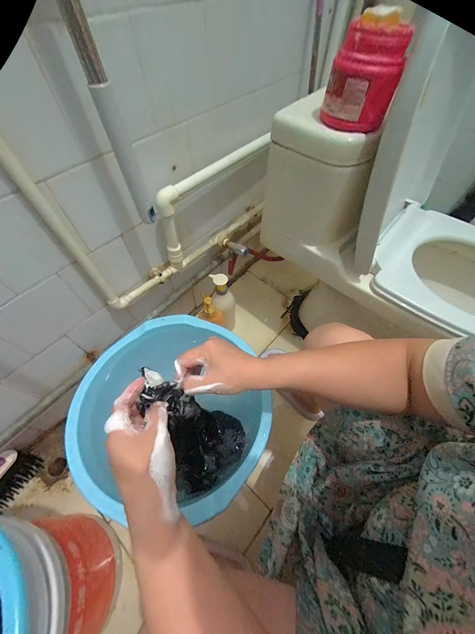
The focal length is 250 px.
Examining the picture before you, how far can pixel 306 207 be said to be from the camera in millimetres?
529

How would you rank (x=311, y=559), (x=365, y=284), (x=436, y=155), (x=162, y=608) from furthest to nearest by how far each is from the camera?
(x=436, y=155), (x=365, y=284), (x=311, y=559), (x=162, y=608)

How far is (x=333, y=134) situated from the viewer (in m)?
0.402

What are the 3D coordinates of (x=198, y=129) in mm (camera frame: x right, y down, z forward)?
(-99, -472, 620)

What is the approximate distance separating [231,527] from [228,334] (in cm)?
50.8

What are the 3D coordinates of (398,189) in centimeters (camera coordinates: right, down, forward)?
(44.2, -35.1, 67.8)

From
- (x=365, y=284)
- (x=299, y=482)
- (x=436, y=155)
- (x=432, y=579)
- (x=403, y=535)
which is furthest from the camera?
(x=436, y=155)

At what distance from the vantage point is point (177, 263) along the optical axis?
0.677 m

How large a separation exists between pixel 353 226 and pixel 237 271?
24.30 inches

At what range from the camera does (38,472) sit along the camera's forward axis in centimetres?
68.4

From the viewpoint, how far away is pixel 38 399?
0.616 m

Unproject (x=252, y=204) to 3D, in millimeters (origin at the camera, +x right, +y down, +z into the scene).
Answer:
(50, -386, 843)

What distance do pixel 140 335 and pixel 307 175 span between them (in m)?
0.462

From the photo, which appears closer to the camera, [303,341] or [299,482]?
[299,482]

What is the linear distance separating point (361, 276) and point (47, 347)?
2.399 feet

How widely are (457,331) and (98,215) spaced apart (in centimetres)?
72.2

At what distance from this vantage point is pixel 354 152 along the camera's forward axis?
16.03 inches

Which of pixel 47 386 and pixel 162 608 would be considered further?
pixel 47 386

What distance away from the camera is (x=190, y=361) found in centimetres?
31.0

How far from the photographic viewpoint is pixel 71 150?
1.320 feet

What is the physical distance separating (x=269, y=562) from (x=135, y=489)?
32.2 cm

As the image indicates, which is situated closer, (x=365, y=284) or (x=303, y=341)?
(x=365, y=284)

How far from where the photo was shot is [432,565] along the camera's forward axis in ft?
0.708
